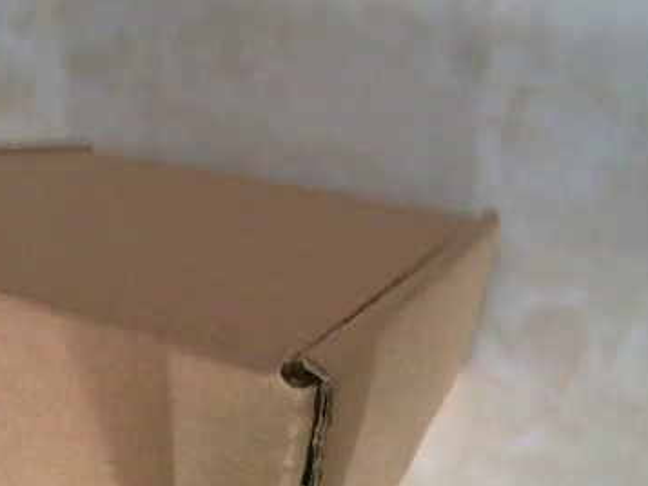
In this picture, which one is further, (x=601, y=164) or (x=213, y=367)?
(x=601, y=164)

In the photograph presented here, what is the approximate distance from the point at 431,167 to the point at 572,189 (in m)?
0.044

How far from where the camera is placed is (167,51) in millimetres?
283

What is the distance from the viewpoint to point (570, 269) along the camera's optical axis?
22.8 cm

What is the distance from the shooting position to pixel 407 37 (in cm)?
25.6

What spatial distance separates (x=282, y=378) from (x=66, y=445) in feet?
0.118

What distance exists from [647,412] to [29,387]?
0.598 ft

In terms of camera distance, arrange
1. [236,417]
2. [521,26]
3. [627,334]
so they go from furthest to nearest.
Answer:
1. [521,26]
2. [627,334]
3. [236,417]

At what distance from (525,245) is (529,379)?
0.137 ft

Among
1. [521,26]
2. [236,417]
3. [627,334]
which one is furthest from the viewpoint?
[521,26]

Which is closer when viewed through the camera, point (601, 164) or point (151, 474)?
point (151, 474)

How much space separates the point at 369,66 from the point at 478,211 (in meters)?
0.065

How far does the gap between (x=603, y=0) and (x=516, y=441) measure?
0.460ft

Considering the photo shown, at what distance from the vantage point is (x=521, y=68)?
0.797 ft

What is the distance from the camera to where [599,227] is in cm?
22.8

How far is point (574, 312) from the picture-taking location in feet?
0.740

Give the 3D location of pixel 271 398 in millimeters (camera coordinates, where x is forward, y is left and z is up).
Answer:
(83, 6, -18)

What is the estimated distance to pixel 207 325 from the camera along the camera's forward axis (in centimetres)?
9.8

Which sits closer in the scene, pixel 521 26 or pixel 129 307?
pixel 129 307

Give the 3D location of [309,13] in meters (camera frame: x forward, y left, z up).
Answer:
(0.268, 0.006, 0.083)

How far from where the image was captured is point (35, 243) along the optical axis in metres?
0.128

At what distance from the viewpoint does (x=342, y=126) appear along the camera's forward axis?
0.257m

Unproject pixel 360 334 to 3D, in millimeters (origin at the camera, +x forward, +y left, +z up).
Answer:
(104, -5, -13)
